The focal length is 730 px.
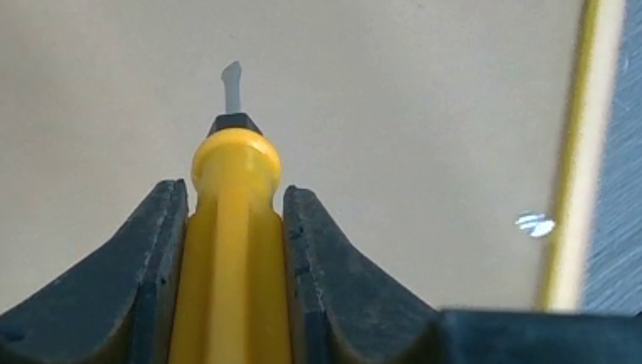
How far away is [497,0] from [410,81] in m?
0.058

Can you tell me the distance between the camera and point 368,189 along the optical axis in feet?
1.114

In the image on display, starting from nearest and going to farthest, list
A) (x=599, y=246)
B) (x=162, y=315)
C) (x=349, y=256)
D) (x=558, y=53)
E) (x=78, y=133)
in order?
(x=162, y=315)
(x=349, y=256)
(x=78, y=133)
(x=558, y=53)
(x=599, y=246)

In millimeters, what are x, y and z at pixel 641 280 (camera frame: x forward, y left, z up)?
(400, -163, -50)

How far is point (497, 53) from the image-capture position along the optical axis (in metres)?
0.349

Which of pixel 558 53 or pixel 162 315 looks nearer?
pixel 162 315

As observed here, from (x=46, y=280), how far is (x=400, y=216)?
161 millimetres

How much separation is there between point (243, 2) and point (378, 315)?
0.253 metres

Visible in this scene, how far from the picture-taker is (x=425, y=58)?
339 millimetres

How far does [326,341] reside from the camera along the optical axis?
34 millimetres

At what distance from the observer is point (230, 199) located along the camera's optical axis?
4.91 inches

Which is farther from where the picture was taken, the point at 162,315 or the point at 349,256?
the point at 349,256

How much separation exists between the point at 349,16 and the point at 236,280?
25.0 centimetres

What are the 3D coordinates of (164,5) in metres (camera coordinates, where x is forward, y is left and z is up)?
(0.303, 0.067, 0.076)

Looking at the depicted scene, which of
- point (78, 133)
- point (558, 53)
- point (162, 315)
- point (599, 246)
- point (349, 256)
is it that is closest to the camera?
point (162, 315)

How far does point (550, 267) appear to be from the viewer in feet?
1.237

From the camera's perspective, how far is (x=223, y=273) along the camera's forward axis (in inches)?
3.74

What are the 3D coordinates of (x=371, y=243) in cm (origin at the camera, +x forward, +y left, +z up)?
(34.5, -2.2, -2.8)

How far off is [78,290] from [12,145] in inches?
9.41

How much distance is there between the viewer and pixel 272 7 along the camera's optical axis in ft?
1.036

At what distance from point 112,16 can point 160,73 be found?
3.2 cm

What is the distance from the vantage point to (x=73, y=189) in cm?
30.3

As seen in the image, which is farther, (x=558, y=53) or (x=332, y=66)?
(x=558, y=53)
